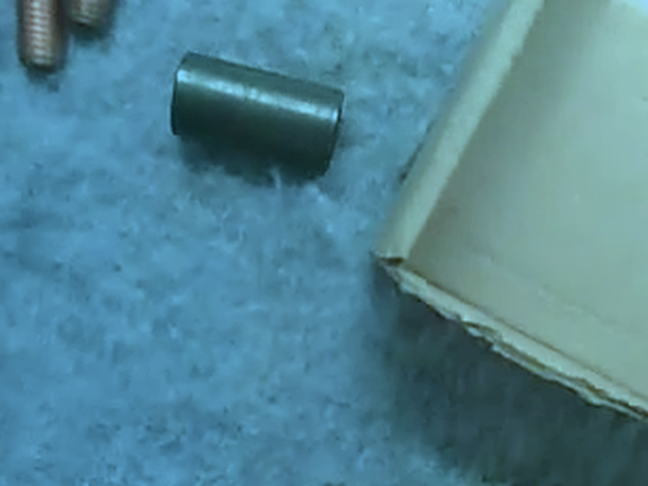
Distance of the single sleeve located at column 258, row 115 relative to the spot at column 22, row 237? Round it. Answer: Best guess: 6 centimeters.
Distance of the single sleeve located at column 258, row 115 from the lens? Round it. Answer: I'd estimate 20 centimeters.
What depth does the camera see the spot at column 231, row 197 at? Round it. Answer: It's about 21 centimeters away.
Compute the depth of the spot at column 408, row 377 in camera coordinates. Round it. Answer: Depth: 21 centimeters.
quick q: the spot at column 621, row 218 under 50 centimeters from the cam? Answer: Yep.
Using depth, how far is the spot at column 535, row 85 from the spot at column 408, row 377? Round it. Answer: It's about 7 centimeters.
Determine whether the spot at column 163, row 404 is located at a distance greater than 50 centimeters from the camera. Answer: Nope.
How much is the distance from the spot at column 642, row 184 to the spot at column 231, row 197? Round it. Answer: I'd say 9 centimeters.
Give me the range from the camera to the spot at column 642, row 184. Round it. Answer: Its depth is about 22 centimeters.
